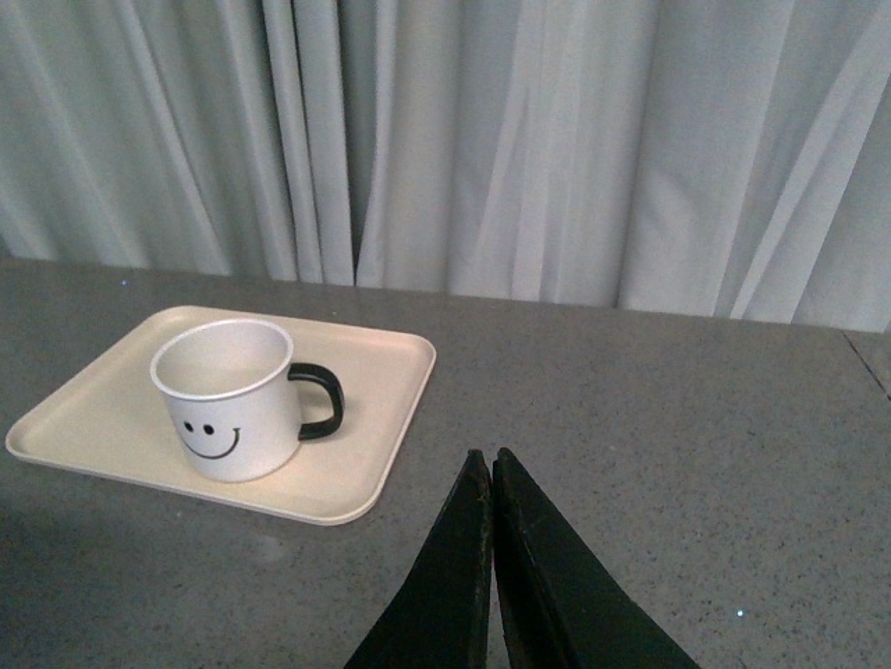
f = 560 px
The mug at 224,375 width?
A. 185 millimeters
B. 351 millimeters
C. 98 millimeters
C.

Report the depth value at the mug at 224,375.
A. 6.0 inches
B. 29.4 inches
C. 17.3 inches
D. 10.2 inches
C.

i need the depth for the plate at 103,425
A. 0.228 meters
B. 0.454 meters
B.

